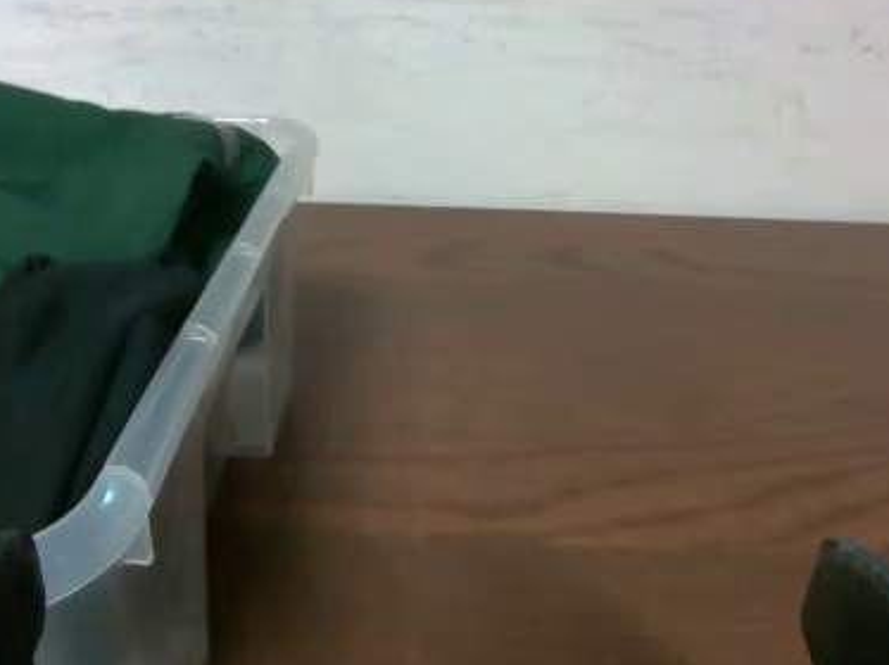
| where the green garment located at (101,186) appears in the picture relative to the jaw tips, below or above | above |
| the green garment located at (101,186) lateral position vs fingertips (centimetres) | left 11.8 |
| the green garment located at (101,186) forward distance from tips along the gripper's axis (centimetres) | 19.9 |
